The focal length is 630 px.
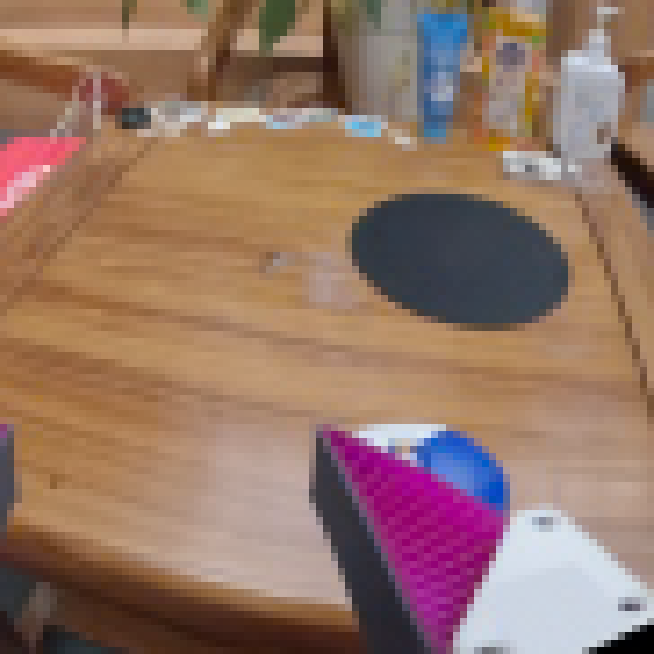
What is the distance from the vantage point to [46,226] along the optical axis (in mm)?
553

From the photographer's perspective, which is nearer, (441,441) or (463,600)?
(463,600)

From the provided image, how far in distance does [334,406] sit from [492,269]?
0.22m

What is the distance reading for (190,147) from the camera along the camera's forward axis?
70.9cm

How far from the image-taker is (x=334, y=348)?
0.47 meters

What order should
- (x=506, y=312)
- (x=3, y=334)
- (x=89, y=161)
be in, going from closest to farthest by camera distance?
1. (x=3, y=334)
2. (x=506, y=312)
3. (x=89, y=161)

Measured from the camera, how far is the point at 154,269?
520mm

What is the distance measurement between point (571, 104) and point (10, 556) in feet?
2.47

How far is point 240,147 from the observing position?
0.72 metres

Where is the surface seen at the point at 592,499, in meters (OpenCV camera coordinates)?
(0.181, 0.119, 0.375)

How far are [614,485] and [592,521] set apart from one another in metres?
0.04

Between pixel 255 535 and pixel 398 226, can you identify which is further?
pixel 398 226

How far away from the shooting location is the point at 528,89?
2.339 ft

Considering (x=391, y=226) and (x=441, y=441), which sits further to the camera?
(x=391, y=226)

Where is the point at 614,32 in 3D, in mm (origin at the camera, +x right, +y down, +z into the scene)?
(922, -796, 1592)

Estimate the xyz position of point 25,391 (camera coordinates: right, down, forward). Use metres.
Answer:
(-0.203, 0.051, 0.397)

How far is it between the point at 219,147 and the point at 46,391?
0.41 m

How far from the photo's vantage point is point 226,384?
430mm

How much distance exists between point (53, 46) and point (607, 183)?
1716 millimetres

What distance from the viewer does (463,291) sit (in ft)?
1.75

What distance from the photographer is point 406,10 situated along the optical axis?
1.05m

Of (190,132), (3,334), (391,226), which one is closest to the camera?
(3,334)

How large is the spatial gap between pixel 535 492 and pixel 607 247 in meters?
0.32
